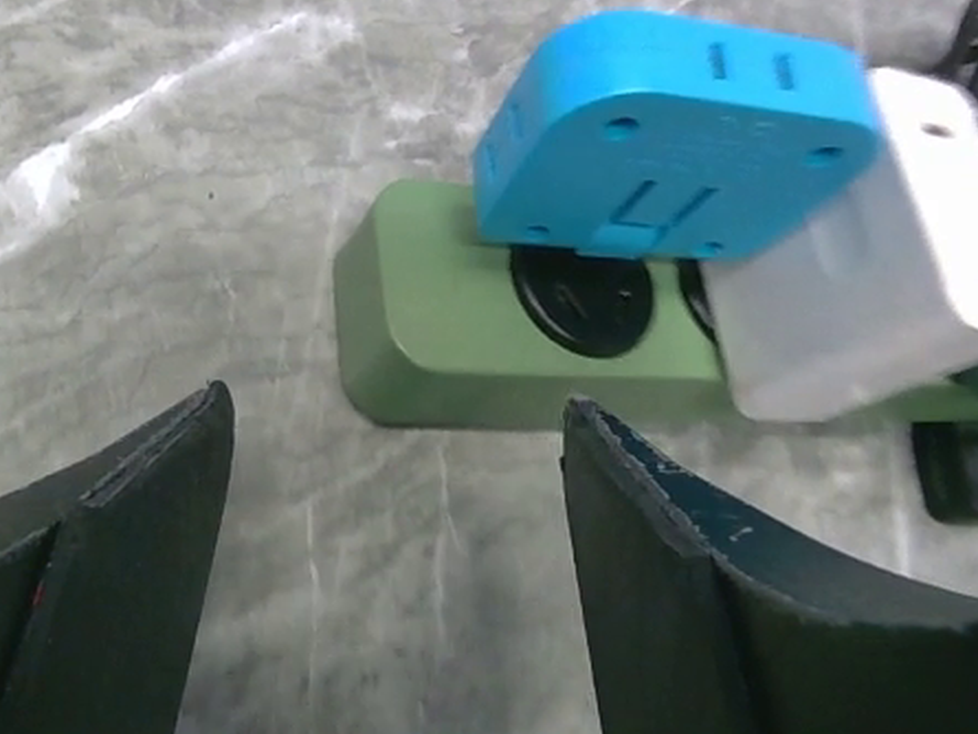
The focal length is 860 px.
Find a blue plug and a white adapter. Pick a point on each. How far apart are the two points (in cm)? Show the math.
Blue plug: at (664, 135), depth ≈ 14.0 cm
White adapter: at (913, 282), depth ≈ 15.1 cm
Difference across the image ≈ 5.3 cm
Depth difference = 15.1 - 14.0 = 1.1 cm
Total distance = sqrt(difference across the image^2 + depth difference^2) = sqrt(5.3^2 + 1.1^2) = 5.4 cm
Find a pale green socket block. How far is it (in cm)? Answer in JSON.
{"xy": [440, 343], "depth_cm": 16.8}
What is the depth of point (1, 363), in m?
0.164
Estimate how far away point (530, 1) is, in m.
0.263
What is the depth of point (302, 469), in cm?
18.3
